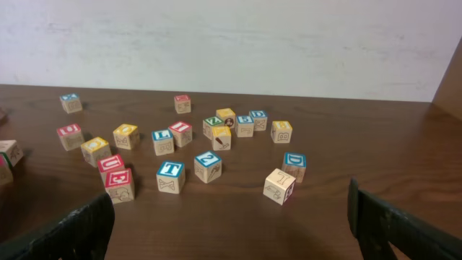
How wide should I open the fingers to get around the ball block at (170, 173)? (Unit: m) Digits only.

0.038

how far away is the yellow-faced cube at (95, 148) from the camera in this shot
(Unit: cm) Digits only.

34.5

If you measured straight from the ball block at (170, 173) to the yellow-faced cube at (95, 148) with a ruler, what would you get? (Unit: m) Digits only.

0.131

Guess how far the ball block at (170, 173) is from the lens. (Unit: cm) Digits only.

30.6

